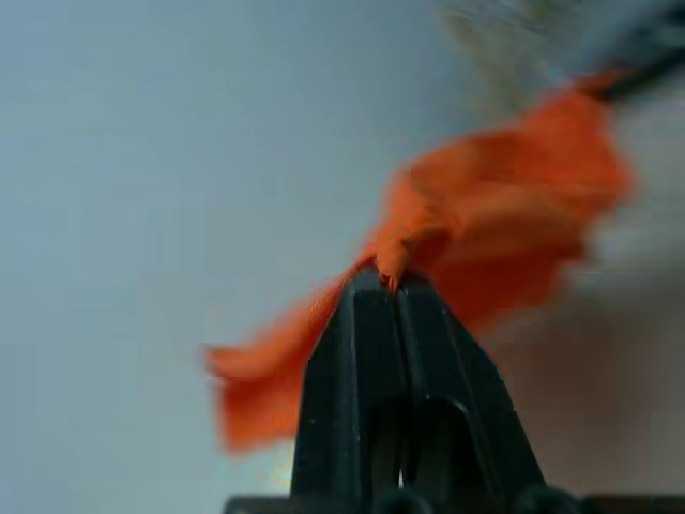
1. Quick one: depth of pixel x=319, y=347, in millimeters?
That's 71mm.
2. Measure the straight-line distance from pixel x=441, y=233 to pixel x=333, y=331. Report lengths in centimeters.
It's about 4.3cm.
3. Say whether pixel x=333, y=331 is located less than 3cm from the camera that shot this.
nope
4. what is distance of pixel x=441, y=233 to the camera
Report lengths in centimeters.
Around 10.3cm.
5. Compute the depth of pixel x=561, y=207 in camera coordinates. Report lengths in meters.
About 0.155m from the camera.
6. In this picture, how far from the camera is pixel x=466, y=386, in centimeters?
Pixel x=466, y=386 sits about 6.3cm away.
